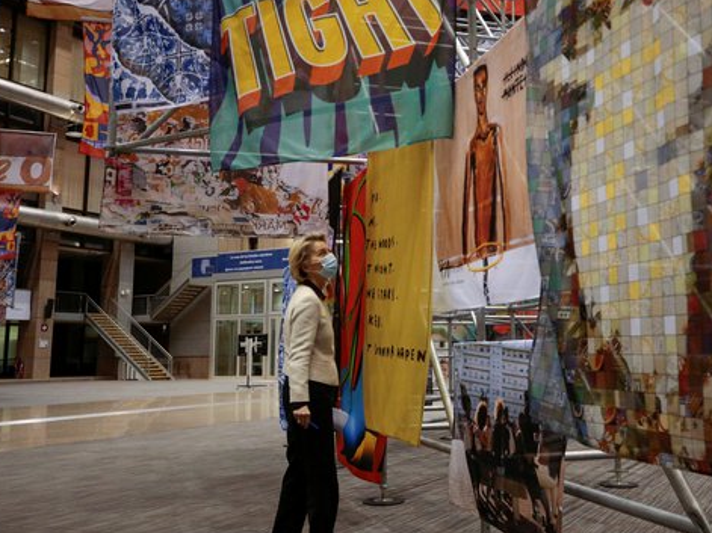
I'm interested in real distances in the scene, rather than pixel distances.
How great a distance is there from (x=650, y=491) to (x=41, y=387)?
73.4 ft

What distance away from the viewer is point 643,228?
152 centimetres

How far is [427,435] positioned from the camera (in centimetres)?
892

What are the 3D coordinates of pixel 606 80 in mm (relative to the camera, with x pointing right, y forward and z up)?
(655, 1666, 486)

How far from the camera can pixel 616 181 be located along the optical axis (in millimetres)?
1612

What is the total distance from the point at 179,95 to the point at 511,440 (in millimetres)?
4402

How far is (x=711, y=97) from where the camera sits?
4.36 feet

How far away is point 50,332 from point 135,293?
843 centimetres

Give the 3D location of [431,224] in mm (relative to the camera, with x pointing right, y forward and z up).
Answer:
(366, 3148, 204)

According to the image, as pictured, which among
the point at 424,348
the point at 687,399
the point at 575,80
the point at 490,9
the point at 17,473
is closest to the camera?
the point at 687,399

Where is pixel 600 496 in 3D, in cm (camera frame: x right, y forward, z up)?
(97, 255, -91)

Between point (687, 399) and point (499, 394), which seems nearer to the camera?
point (687, 399)

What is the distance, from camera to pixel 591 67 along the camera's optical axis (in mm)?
1724

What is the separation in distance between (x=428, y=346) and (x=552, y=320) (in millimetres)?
1290

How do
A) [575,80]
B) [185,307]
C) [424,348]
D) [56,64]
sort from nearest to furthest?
[575,80], [424,348], [56,64], [185,307]

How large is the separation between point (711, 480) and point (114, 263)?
29.6m

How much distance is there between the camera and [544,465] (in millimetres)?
2141

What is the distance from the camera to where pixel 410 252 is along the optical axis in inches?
130

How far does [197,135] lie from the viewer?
474 centimetres

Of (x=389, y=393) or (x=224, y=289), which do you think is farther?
(x=224, y=289)

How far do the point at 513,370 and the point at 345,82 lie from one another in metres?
1.52

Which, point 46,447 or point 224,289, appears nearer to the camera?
point 46,447

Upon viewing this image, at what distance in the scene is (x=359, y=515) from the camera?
435 cm
